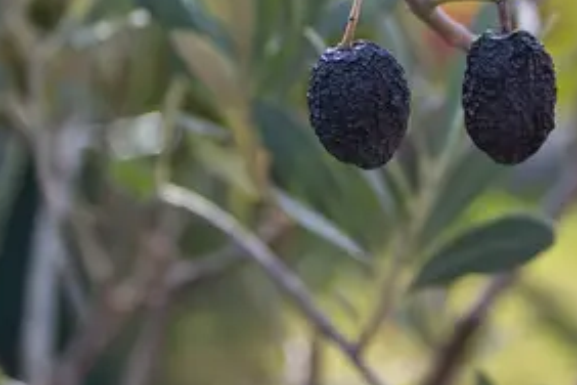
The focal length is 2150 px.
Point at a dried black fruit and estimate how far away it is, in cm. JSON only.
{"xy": [508, 95], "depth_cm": 28.1}
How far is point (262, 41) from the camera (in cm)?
44.6
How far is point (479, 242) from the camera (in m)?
0.41
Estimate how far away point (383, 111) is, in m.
0.29
